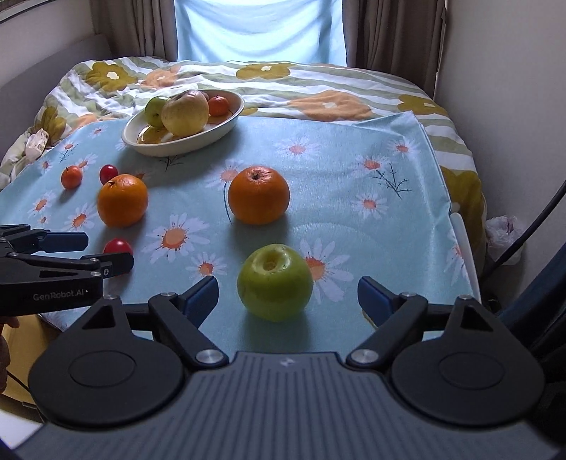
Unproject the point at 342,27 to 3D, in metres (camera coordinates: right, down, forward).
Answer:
(0.322, -1.076, 1.182)

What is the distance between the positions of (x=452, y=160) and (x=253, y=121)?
20.36 inches

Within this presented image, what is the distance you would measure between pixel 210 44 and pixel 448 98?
147.3 centimetres

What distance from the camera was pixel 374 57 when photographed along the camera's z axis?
1.229m

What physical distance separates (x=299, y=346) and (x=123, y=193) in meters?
0.211

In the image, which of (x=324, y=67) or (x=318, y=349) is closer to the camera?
(x=318, y=349)

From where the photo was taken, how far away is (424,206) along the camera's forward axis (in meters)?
0.262

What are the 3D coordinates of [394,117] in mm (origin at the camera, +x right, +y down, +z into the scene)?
(186, -170, 399)

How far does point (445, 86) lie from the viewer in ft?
3.432

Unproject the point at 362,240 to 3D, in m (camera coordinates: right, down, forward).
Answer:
(0.071, 0.021, 0.236)

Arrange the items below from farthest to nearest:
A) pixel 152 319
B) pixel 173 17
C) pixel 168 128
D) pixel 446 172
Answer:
pixel 173 17 → pixel 446 172 → pixel 168 128 → pixel 152 319

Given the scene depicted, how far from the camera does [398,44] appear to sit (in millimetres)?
1115

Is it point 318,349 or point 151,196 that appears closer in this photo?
point 318,349

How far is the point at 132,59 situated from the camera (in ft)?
4.052

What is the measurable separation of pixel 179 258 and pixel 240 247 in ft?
0.190

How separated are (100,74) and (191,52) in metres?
0.696

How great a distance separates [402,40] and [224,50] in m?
1.097

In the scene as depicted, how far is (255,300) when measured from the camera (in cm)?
16.2

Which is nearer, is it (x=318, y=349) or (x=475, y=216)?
(x=318, y=349)

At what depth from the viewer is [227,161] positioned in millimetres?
324

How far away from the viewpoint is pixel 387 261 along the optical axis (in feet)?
0.719

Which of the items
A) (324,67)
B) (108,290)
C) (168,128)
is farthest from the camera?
(324,67)

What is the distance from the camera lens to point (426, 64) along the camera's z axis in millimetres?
1124
